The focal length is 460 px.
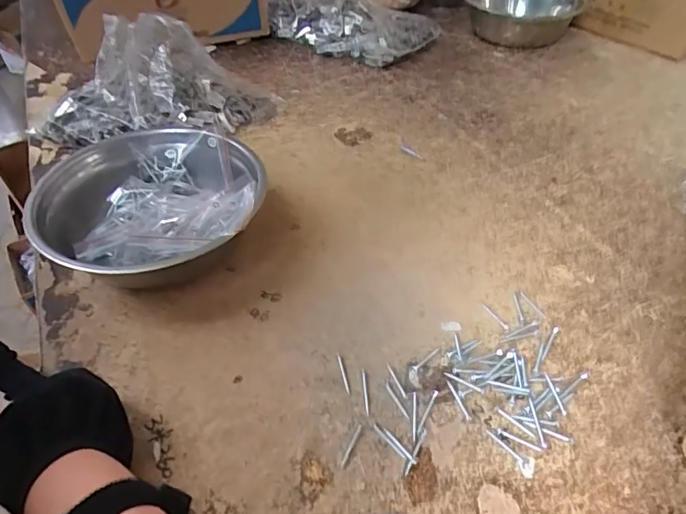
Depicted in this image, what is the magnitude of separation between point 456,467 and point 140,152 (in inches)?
16.36

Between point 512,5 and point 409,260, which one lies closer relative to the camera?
point 409,260

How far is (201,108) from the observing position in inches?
23.65

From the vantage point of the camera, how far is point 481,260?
458 millimetres

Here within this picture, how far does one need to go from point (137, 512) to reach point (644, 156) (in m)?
0.643

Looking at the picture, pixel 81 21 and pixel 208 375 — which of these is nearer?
pixel 208 375

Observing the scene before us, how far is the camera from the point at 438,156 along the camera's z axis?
0.567 m

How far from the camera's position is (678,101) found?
67.2 cm

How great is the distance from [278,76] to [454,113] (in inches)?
11.10

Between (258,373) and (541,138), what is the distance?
47.1 centimetres

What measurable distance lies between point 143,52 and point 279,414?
0.526 m

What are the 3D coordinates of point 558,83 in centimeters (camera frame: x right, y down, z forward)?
(33.6, -27.1, 72.1)

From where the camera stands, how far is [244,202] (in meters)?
0.411

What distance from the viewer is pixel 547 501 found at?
307mm

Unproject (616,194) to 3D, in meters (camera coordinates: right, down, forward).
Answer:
(0.312, -0.072, 0.530)

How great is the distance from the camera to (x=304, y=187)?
525mm

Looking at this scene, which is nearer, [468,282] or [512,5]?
[468,282]

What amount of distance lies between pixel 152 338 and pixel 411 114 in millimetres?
445

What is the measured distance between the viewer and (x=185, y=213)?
418 millimetres

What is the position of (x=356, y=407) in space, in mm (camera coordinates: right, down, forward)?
(10, 112, 349)

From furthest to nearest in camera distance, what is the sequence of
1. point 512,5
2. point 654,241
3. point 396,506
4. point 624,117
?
1. point 512,5
2. point 624,117
3. point 654,241
4. point 396,506

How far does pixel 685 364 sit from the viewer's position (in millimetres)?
380

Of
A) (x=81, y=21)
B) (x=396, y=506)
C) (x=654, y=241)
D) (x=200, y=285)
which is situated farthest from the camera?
(x=81, y=21)
